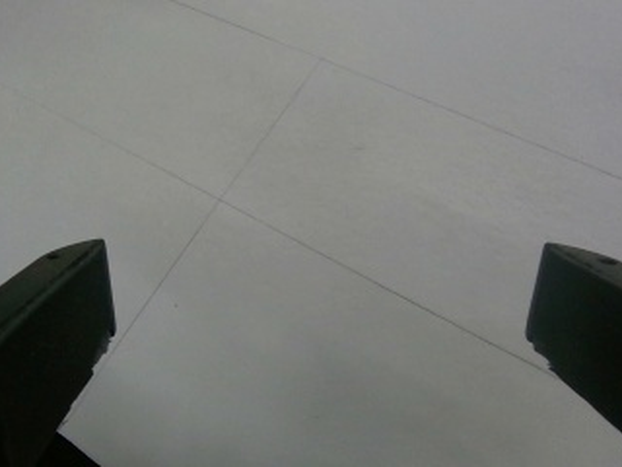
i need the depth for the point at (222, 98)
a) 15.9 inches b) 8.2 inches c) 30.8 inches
b) 8.2 inches
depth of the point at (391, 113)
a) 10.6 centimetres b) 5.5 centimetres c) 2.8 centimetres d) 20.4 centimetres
d) 20.4 centimetres
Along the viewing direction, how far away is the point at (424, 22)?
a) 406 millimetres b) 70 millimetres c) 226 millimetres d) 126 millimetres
c) 226 millimetres
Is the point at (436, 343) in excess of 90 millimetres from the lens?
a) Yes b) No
a) Yes
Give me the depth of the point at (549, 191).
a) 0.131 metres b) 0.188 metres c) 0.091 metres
b) 0.188 metres
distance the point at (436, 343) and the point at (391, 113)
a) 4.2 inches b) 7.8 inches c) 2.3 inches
a) 4.2 inches
